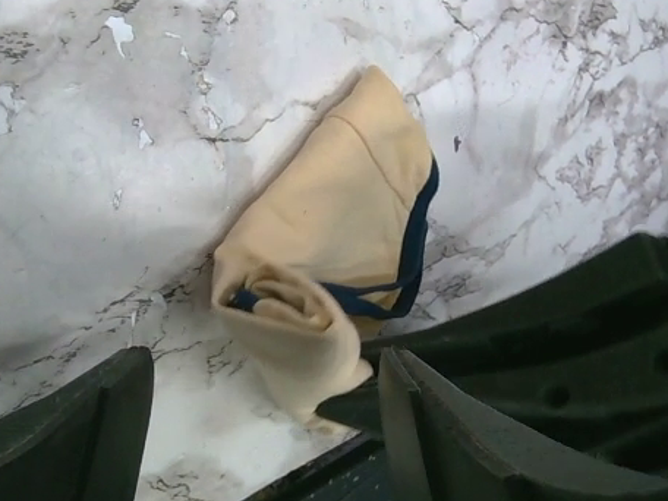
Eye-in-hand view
<question>Distance from camera to the surface at (640, 207): does it exceed 1000 millimetres? Format: JSON</question>
<answer>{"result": false}</answer>
<question>How far is the surface at (636, 180) to the surface at (488, 183)? Report lengths in mm. Format: JSON</question>
<answer>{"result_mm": 245}</answer>
<question>Determine the distance from the surface at (497, 468) to the surface at (262, 52). Report lengths in mm. Format: JSON</question>
<answer>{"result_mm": 147}</answer>
<question>The surface at (497, 468): more than 30 millimetres from the lens or not? Format: JSON</question>
<answer>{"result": true}</answer>
<question>From where the camera sits, does the surface at (262, 52) lie nearer than the surface at (636, 180)? Format: JSON</question>
<answer>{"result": true}</answer>
